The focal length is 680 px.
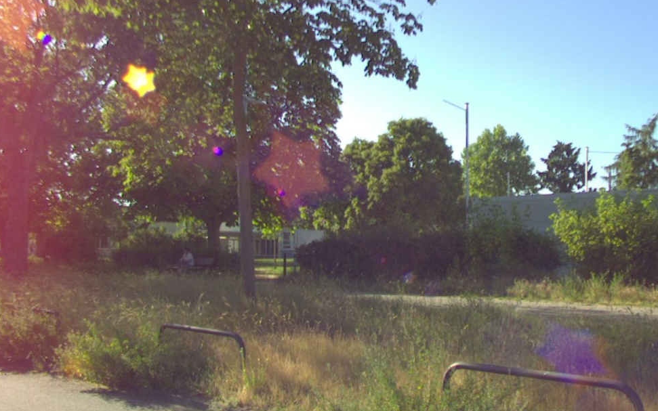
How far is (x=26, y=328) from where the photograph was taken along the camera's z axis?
9311 millimetres

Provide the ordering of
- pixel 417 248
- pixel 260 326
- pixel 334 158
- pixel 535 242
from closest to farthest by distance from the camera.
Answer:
pixel 260 326 < pixel 535 242 < pixel 417 248 < pixel 334 158

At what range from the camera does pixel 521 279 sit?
15698 millimetres

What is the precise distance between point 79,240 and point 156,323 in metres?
24.7

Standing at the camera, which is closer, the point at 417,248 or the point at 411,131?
the point at 417,248

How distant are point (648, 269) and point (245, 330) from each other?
33.3 ft

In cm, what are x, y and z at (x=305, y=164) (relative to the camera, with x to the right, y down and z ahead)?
(-97, -169, 2843)

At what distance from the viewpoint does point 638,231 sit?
1506 centimetres

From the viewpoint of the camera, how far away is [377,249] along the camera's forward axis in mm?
20037

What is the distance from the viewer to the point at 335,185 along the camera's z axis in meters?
30.6

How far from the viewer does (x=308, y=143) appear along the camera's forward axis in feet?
94.2

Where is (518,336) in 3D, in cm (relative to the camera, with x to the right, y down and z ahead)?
(241, 162, 848)

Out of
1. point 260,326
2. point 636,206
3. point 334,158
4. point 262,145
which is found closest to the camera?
point 260,326

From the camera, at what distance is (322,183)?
2662 cm

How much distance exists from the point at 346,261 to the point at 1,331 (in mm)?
12631

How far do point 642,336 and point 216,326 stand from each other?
554 centimetres

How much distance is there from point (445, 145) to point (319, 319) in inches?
1290

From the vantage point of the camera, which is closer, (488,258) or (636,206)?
(636,206)

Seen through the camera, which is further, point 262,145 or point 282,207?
point 282,207

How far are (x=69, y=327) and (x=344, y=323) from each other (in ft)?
12.5

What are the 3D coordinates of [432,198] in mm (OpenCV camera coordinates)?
(5886, -409, 38320)

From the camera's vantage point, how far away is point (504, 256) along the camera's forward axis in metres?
17.0

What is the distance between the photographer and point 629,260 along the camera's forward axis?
1517 cm
